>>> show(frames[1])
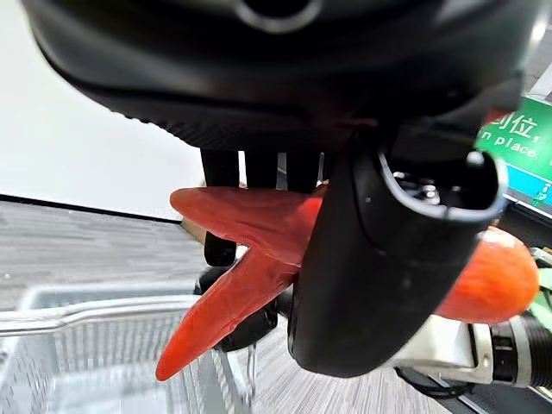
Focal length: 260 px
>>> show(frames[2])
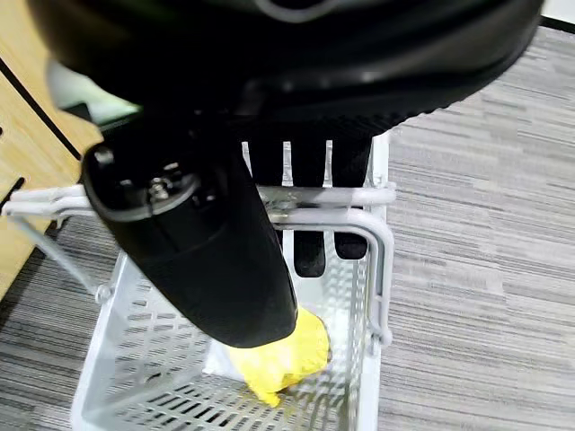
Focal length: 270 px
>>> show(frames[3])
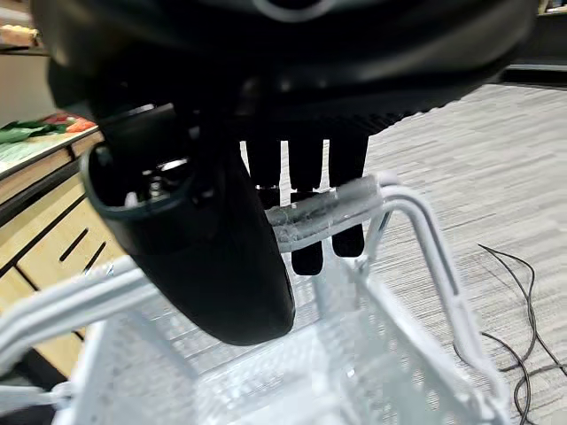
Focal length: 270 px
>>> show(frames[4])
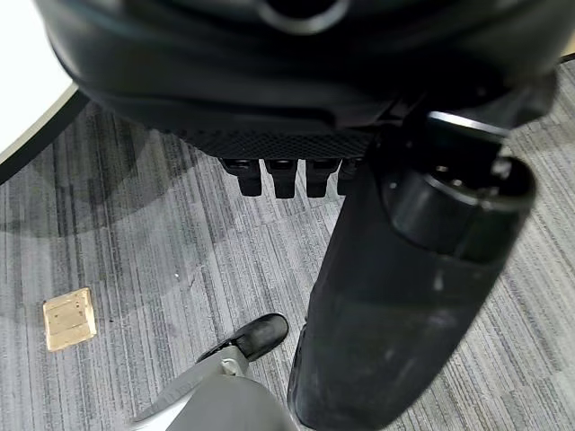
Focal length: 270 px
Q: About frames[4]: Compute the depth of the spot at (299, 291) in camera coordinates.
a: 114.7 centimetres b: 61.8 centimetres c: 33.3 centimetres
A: b: 61.8 centimetres
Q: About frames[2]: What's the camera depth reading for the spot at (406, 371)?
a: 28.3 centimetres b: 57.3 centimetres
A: b: 57.3 centimetres
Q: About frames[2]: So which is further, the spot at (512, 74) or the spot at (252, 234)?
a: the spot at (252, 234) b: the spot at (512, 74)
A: b: the spot at (512, 74)
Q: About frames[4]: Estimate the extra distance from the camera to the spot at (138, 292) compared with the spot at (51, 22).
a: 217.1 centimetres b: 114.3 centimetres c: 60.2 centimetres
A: c: 60.2 centimetres
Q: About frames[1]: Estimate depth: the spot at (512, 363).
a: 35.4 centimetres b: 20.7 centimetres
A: b: 20.7 centimetres
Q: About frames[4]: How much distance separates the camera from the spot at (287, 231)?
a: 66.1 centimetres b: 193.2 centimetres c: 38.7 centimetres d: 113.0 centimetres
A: a: 66.1 centimetres
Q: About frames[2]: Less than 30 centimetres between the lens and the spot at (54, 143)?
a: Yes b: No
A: b: No
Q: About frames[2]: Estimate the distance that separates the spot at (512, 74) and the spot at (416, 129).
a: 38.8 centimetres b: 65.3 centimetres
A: b: 65.3 centimetres
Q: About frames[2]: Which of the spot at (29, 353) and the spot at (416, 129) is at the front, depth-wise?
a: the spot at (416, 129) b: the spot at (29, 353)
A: b: the spot at (29, 353)
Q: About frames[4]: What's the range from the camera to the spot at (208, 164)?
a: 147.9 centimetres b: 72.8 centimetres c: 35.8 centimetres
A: b: 72.8 centimetres
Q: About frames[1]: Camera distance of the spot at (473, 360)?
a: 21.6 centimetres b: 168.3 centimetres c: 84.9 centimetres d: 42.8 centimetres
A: a: 21.6 centimetres
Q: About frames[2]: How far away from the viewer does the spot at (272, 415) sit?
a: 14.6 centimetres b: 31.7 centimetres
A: b: 31.7 centimetres
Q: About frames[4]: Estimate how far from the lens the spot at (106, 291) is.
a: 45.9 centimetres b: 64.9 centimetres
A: b: 64.9 centimetres
